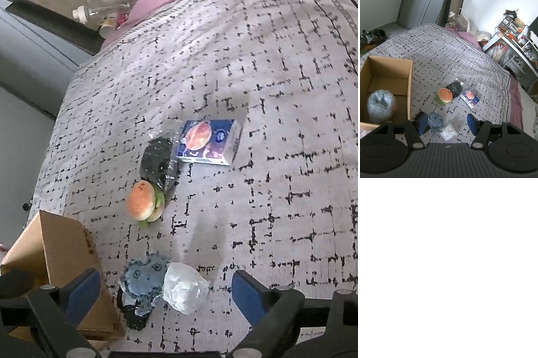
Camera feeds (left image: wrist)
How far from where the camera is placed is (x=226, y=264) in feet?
0.87

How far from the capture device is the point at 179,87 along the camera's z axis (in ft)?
1.40

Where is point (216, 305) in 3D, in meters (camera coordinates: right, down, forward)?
(0.037, 0.120, 0.251)

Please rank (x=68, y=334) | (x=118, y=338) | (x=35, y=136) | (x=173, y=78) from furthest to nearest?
(x=35, y=136)
(x=173, y=78)
(x=118, y=338)
(x=68, y=334)

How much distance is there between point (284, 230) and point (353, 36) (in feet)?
0.90

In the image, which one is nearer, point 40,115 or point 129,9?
point 129,9

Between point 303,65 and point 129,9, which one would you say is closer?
point 303,65

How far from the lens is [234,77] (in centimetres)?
36.9

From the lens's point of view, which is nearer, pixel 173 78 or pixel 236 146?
pixel 236 146

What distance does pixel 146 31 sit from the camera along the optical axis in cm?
63.3

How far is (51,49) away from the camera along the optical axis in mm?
1302

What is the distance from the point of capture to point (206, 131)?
1.073 feet

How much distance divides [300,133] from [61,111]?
657 mm

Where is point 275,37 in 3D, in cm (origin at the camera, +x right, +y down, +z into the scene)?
(14.1, -20.8, 35.9)

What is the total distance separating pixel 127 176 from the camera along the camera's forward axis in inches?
16.86

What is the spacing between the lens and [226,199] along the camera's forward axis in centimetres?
29.8

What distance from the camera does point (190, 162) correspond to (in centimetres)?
35.8

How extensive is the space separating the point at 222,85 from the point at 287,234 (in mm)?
225

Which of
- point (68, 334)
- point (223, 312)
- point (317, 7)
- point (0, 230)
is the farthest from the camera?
point (0, 230)

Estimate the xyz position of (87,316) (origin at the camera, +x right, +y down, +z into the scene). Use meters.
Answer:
(-0.104, 0.157, 0.286)

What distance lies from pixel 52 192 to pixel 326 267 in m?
0.54

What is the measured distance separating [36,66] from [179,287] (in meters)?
1.60

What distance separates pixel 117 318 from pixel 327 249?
0.856ft
